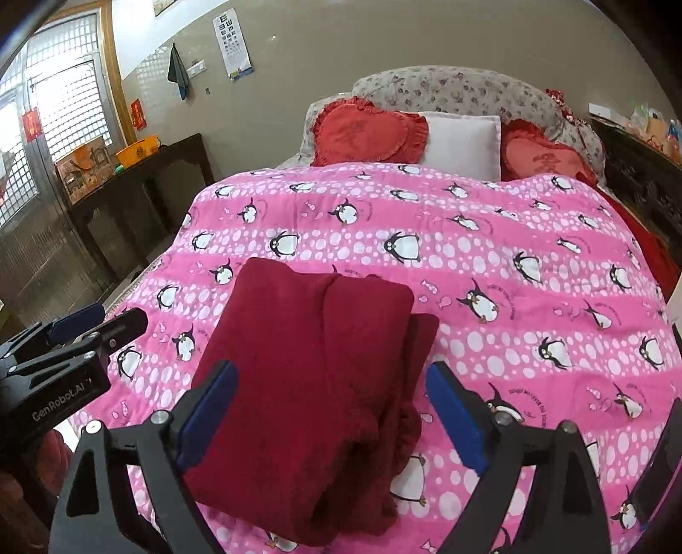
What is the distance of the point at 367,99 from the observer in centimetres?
81.1

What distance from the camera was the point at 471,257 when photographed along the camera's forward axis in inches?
12.07

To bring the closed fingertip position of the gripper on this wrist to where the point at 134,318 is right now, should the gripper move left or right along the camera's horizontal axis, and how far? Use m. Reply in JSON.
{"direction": "left", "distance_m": 0.122}

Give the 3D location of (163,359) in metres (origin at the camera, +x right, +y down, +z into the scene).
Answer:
(-0.227, 0.093, 0.297)

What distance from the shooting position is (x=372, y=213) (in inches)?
15.15

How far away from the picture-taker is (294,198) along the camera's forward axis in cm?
43.9

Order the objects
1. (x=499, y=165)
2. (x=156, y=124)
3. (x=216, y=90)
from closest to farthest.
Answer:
(x=499, y=165), (x=216, y=90), (x=156, y=124)

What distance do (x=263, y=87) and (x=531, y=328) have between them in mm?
1598

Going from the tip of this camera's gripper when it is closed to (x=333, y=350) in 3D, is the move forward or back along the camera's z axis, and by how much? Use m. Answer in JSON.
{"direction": "forward", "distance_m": 0.069}

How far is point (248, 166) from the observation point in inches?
60.06

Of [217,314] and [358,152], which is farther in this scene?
[358,152]

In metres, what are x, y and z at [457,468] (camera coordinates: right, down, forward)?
(0.105, 0.144, 0.157)

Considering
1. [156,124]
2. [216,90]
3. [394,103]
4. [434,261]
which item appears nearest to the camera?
[434,261]

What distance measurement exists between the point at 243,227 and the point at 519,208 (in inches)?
20.76

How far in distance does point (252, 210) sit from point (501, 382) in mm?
473

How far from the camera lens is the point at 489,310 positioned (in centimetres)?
26.3

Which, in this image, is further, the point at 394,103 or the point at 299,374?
the point at 394,103

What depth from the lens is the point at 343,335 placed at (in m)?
0.206

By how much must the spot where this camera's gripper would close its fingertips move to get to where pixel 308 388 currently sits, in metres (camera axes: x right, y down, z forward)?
(-0.016, 0.033, 0.049)

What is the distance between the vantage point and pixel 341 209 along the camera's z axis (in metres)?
0.412

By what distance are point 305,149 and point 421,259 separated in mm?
933

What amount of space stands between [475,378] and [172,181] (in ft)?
7.723

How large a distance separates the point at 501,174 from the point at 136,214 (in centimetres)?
259.7

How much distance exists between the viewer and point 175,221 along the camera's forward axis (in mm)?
2096

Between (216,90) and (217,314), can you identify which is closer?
(217,314)

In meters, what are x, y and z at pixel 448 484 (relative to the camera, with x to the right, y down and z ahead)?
(0.095, 0.153, 0.148)

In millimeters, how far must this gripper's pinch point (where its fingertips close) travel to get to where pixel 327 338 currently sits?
79
